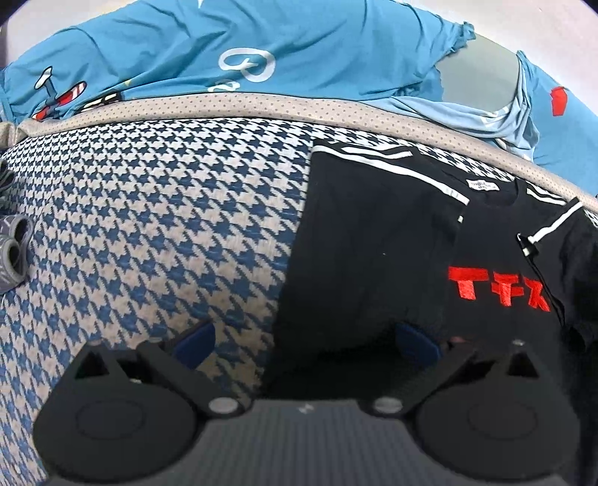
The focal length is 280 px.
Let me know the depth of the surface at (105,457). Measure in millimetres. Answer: That's 35 millimetres.
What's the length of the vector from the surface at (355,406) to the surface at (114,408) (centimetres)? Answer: Close to 6 centimetres.
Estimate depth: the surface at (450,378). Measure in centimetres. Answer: The camera is 7 centimetres from the surface at (450,378).
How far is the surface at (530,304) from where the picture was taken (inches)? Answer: 7 inches.
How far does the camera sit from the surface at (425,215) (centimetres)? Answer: Maybe 22 centimetres.
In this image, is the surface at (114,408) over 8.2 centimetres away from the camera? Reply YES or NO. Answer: NO
